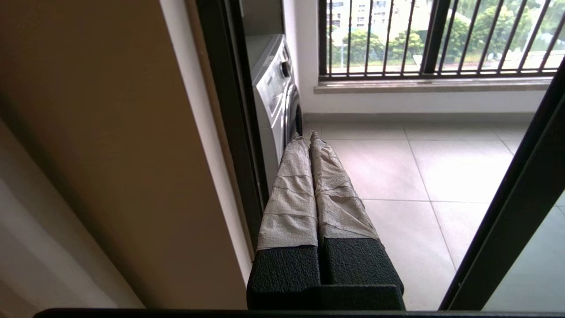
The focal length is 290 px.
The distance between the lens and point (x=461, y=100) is 1.96 meters.
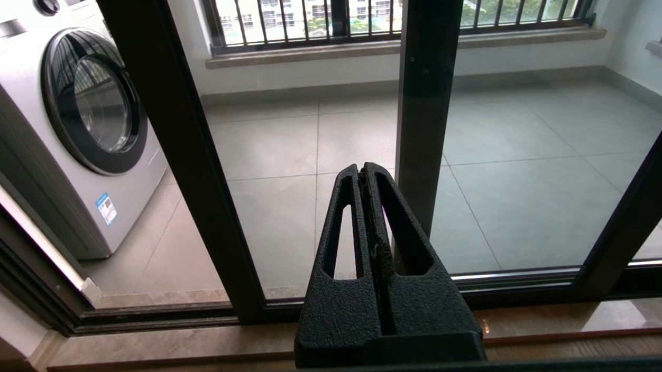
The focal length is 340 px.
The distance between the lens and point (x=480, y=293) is 1.01 meters.
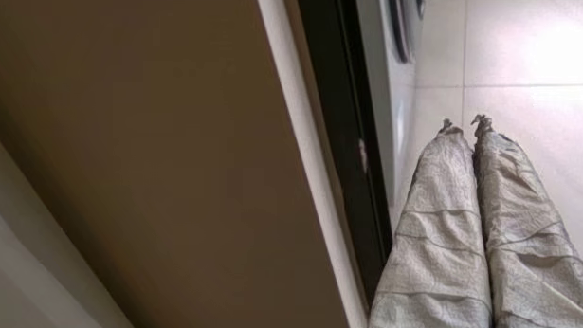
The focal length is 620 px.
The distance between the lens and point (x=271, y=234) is 0.59 meters.
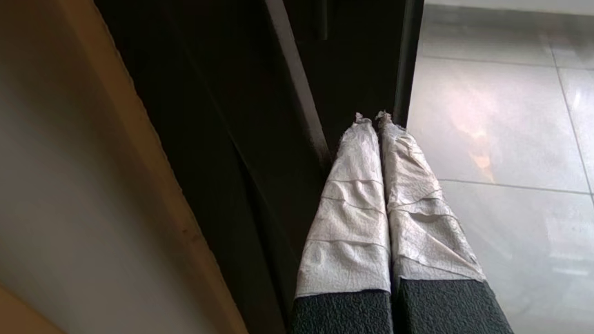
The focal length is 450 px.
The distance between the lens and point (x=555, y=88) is 1.48 meters.
